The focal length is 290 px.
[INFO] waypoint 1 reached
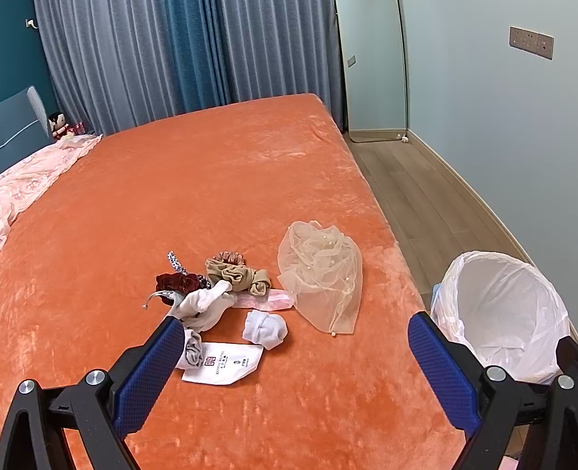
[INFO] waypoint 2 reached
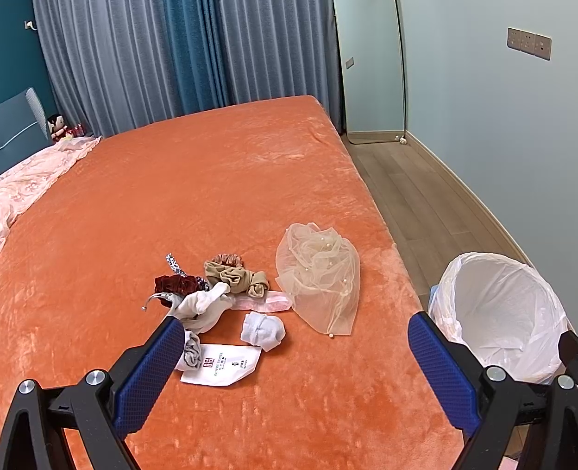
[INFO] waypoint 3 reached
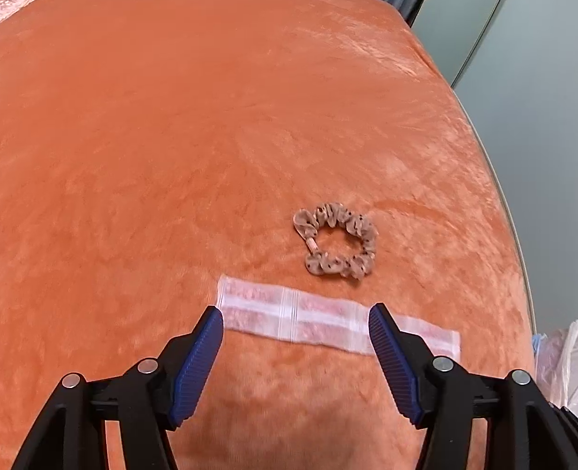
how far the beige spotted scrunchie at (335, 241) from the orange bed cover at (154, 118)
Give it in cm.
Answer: 22.7
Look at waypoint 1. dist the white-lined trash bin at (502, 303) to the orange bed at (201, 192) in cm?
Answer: 77.3
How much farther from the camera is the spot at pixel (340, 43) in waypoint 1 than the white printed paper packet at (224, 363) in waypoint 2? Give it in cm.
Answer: 132.8
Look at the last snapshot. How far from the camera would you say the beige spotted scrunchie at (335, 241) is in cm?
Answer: 24.8
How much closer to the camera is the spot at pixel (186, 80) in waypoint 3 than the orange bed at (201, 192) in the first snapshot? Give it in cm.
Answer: 44.3
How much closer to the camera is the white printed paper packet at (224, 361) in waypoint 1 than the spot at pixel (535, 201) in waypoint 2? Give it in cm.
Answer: 48.1
